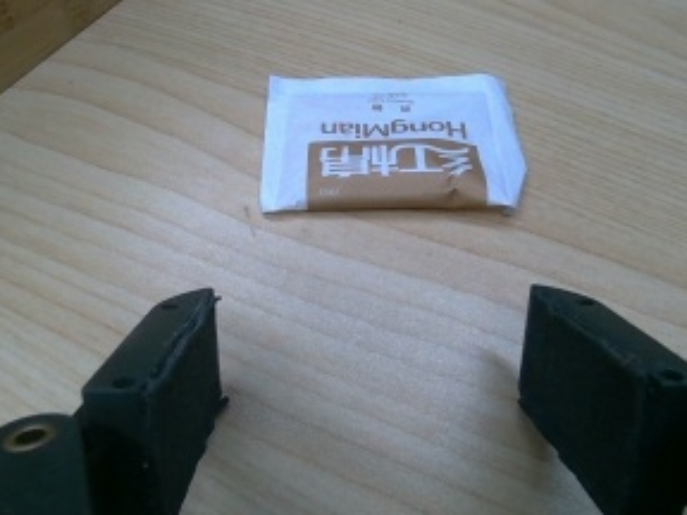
(1) How big is the packet along its longest side? Give it in inches. Roughly is fine.
Solution: 3 inches.
